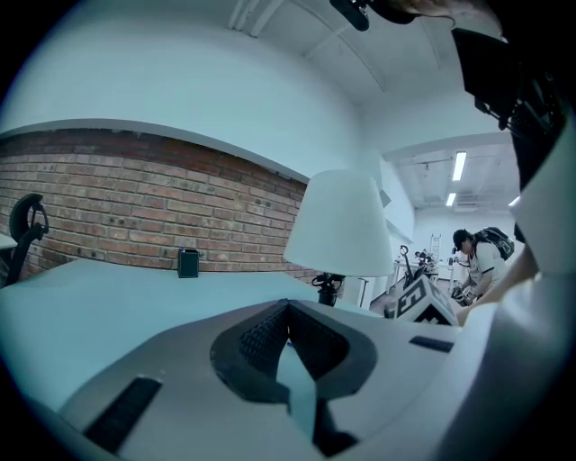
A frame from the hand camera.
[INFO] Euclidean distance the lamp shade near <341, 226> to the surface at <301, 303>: 13 centimetres.
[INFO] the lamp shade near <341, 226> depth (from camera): 19 centimetres.
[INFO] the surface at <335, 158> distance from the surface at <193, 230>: 123 centimetres.
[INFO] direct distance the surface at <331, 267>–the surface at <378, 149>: 196 centimetres.
